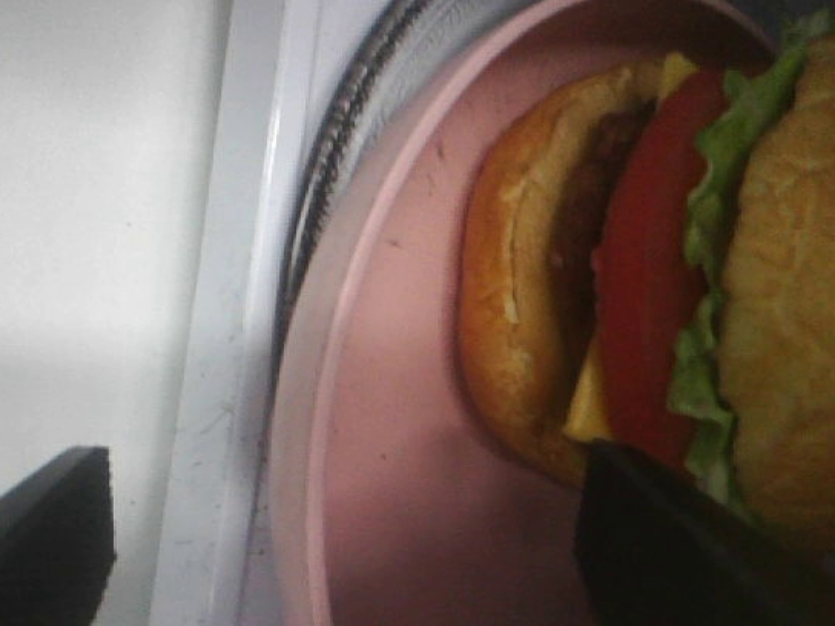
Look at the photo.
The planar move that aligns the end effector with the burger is 2.1 inches to the right and 1.2 inches up.
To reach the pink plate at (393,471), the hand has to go right.
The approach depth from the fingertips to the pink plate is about 1.8 inches.
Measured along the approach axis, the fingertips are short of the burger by 0.9 inches.
